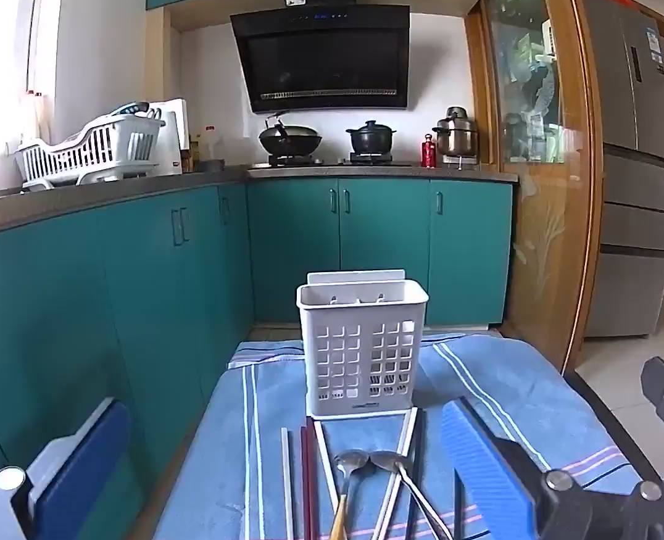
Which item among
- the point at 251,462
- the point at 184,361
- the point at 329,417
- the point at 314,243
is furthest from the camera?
the point at 314,243

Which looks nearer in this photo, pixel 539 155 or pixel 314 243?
pixel 539 155

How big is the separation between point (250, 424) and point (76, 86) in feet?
4.696

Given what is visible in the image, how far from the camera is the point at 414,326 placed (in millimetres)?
423

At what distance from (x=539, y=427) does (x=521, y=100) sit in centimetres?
160.5

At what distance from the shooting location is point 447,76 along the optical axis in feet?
6.460

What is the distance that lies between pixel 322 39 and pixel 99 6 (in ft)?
3.607

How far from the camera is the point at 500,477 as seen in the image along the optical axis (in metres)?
0.075

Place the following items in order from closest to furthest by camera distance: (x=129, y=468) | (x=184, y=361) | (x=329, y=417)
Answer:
(x=329, y=417), (x=129, y=468), (x=184, y=361)

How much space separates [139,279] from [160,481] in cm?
53.9

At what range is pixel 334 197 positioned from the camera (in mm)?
1670

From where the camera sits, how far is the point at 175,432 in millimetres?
913

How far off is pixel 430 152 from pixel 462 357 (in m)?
1.686

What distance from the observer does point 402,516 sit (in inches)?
11.61

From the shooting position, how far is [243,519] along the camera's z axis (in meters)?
0.288

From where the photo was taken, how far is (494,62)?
170.7 cm

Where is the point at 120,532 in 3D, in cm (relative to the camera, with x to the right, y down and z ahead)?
(-44.5, 57.3, 58.0)

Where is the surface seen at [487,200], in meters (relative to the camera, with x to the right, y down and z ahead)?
(0.726, -0.324, 1.641)

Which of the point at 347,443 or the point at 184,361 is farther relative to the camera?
the point at 184,361

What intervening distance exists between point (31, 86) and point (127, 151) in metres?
0.683

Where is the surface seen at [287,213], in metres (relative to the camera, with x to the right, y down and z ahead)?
(-0.197, -0.258, 1.695)

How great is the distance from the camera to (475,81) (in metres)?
1.927

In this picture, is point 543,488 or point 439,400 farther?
point 439,400
